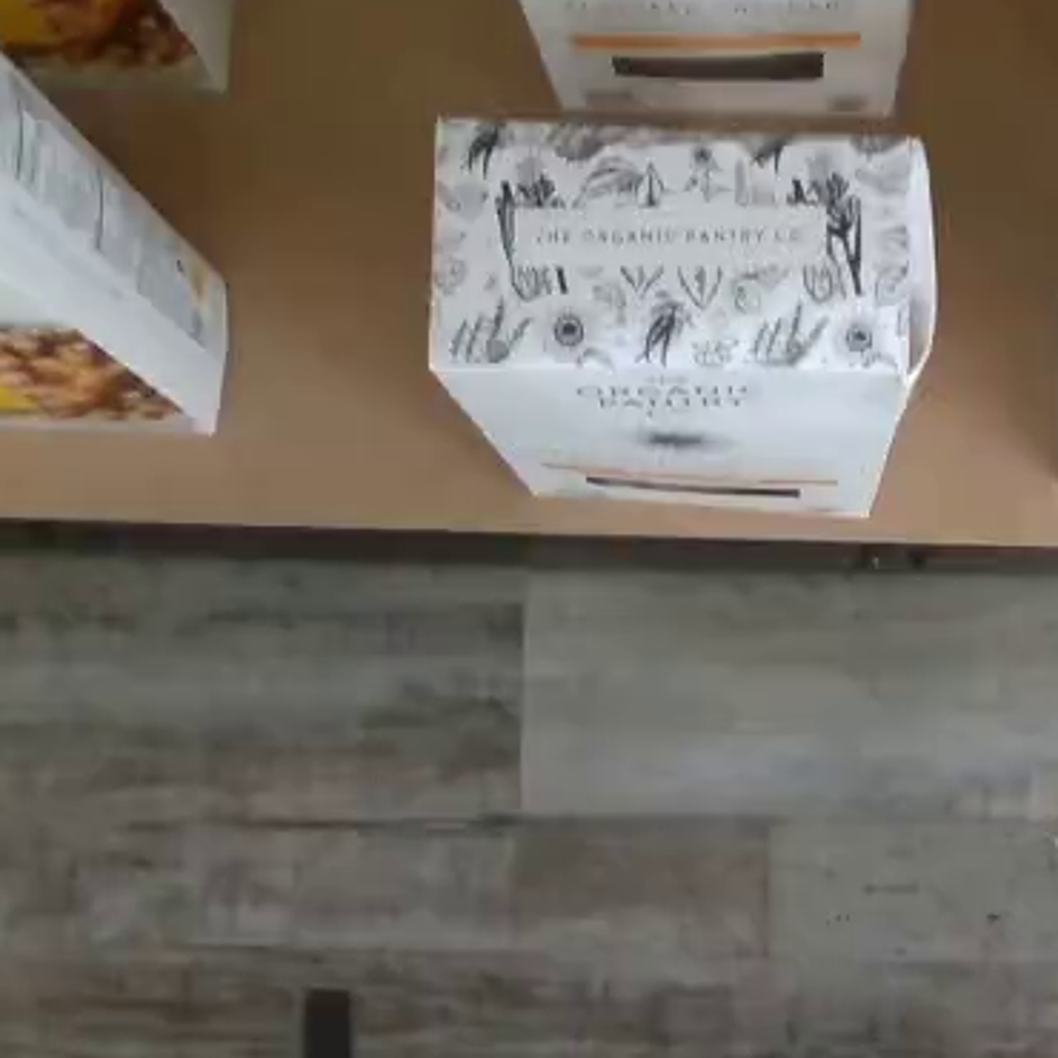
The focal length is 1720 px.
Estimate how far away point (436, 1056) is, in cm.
66.1
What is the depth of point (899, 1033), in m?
0.65
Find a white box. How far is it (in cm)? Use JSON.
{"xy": [679, 318], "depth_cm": 42.1}
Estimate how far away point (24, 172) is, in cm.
45.3
